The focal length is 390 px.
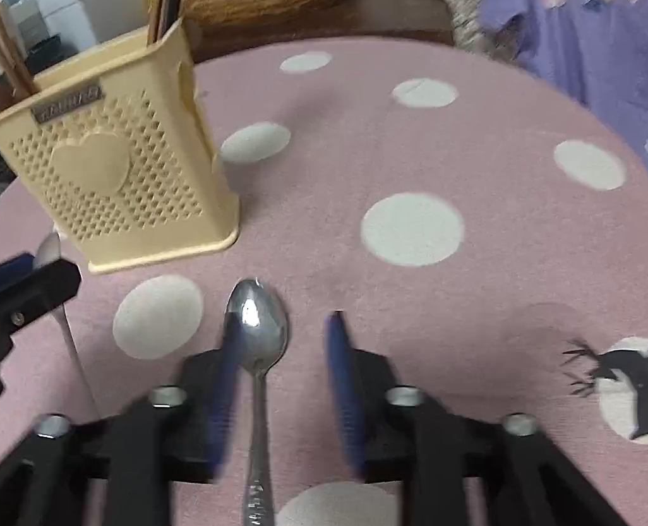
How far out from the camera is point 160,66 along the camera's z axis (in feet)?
0.553

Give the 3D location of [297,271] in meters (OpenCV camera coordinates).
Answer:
(-0.018, 0.006, 0.255)

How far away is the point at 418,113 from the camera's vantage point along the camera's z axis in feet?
1.168

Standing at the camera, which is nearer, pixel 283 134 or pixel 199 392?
pixel 199 392

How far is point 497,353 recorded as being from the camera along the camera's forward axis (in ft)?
0.646

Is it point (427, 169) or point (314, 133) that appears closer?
point (427, 169)

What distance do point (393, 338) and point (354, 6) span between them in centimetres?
70.3

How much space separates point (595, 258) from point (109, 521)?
284 millimetres

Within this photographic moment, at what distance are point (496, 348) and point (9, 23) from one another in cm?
97.8

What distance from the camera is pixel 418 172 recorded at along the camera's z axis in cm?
30.0

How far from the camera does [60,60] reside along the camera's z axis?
26.37 inches

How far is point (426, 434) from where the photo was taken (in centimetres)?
7.1

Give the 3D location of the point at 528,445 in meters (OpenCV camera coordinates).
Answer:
(0.042, 0.038, 0.065)

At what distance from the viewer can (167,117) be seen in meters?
0.191

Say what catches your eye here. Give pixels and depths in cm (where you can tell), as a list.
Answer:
- metal spoon (256, 322)
- holder (119, 184): 21.9 cm
- pink dotted tablecloth (410, 120): 35.0 cm

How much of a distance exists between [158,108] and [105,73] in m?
0.036

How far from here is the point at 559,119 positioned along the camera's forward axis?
322mm

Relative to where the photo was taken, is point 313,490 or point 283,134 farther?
point 283,134
